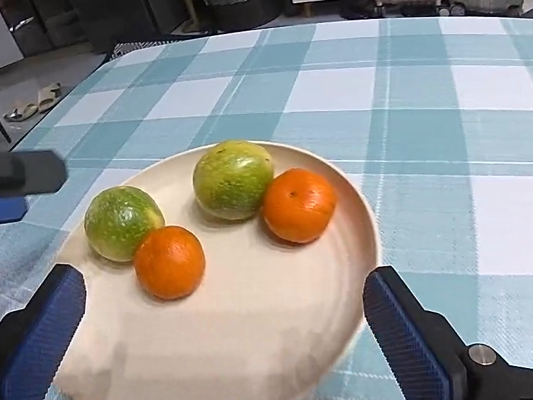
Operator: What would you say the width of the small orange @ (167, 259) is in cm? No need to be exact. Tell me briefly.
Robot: Close to 4 cm.
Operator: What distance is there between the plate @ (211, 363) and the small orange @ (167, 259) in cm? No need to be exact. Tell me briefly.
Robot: Just about 6 cm.
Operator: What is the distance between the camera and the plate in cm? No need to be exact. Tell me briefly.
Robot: Estimated at 19 cm.
